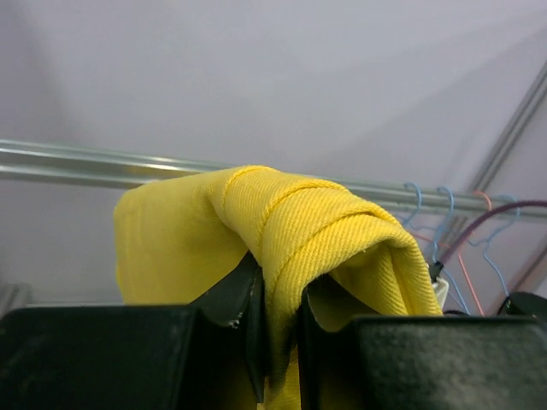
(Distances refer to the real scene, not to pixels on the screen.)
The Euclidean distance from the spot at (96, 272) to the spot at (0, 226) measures 20 centimeters.
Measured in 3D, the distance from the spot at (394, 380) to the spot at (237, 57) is 63 centimeters.
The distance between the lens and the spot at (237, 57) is 59 centimeters.
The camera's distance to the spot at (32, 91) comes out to 54 centimeters.
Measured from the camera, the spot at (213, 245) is 16 centimeters away.
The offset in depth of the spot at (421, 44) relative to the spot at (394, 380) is 64 centimeters.
